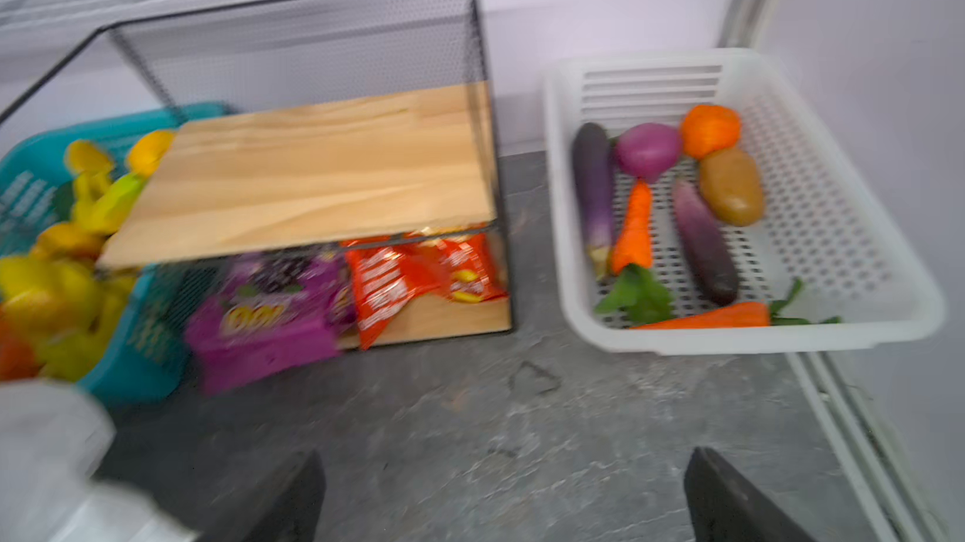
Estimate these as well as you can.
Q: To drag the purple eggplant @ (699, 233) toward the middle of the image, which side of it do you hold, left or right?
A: left
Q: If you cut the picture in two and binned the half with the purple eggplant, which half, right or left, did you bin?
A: right
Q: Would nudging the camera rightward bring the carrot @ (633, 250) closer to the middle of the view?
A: yes
